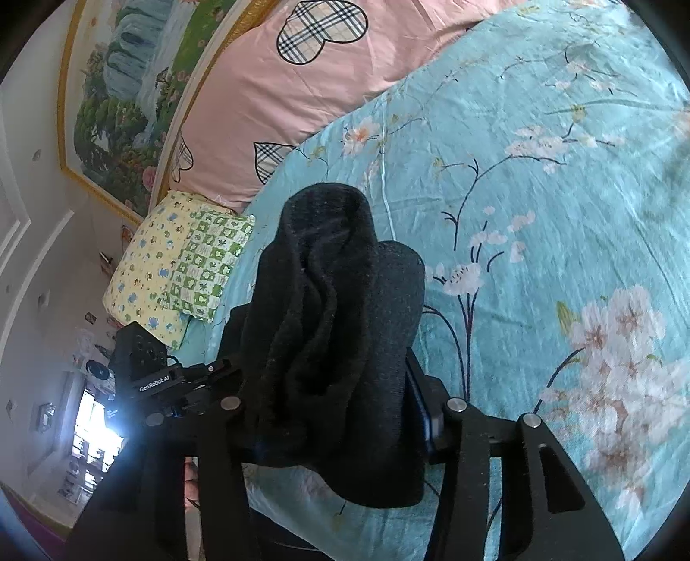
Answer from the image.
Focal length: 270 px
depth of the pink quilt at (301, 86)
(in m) Its depth is about 0.478 metres.
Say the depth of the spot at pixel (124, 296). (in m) The depth is 0.650 metres.
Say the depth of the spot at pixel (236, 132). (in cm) It's roughly 58.8 centimetres from the lens.
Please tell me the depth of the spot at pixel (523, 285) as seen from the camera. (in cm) Somewhere near 10.6 centimetres.
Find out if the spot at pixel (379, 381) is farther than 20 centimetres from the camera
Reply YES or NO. NO.
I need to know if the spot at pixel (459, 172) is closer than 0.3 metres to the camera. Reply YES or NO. YES.
